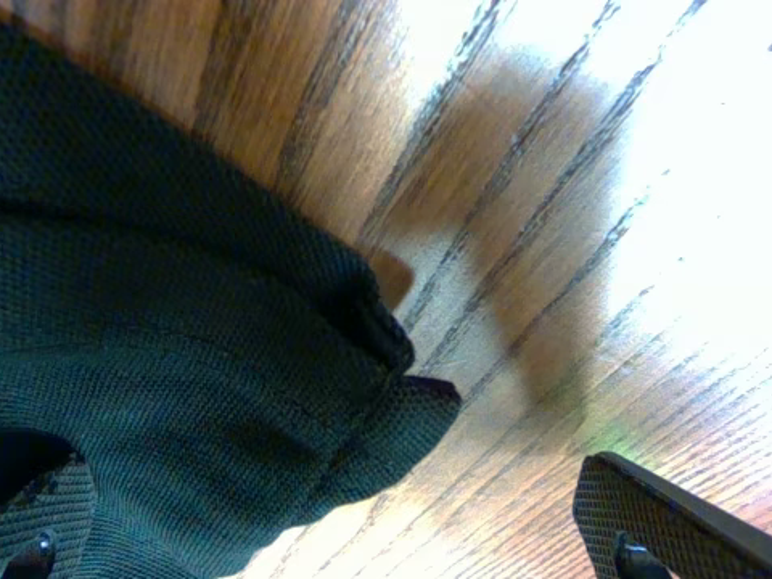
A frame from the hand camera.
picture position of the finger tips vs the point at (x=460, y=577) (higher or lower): Higher.
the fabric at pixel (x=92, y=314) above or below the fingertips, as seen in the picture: Above.
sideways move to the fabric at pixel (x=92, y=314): 3 cm left.
